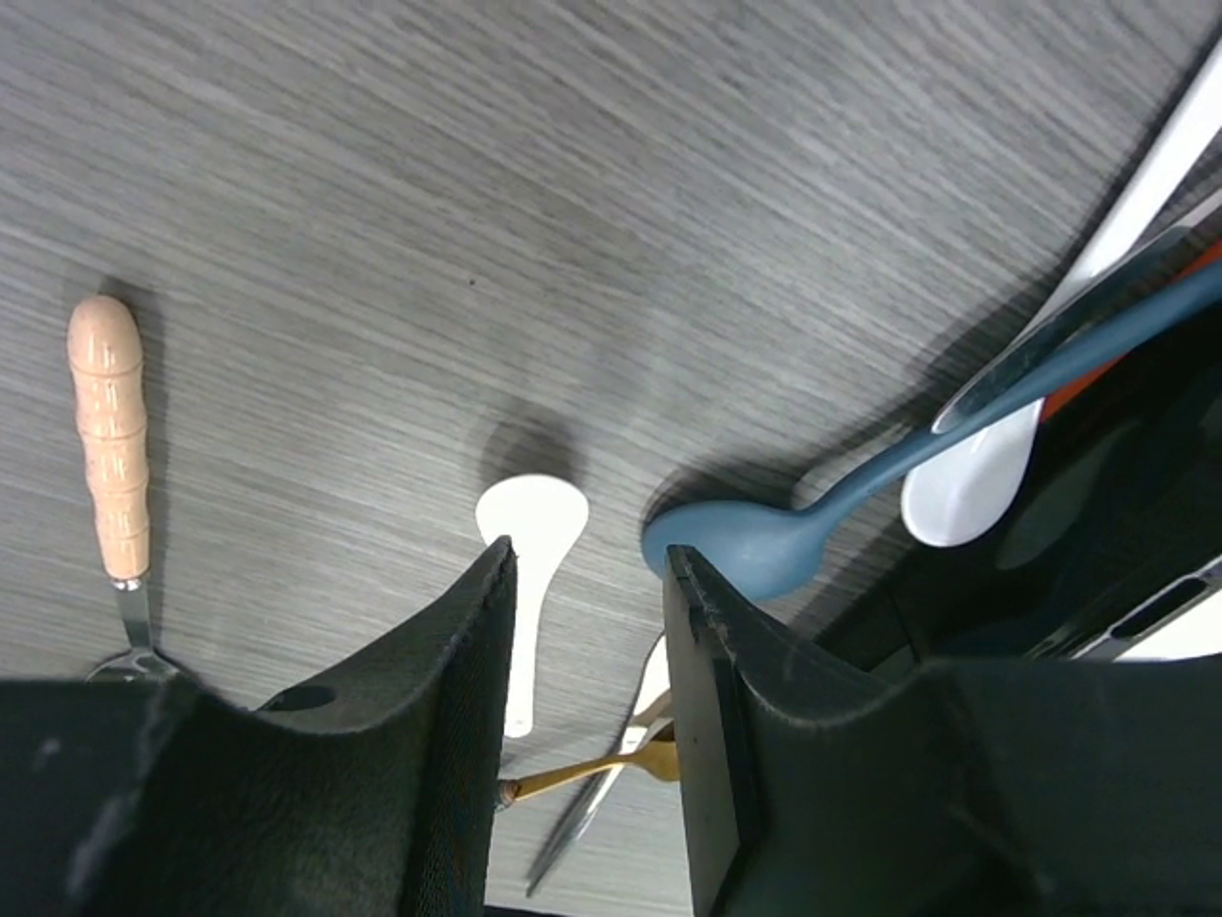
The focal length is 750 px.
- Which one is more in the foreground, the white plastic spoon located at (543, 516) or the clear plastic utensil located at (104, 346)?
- the clear plastic utensil
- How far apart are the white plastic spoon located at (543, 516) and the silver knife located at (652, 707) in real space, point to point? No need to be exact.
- about 10cm
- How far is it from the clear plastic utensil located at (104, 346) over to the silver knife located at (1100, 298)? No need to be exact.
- about 19cm
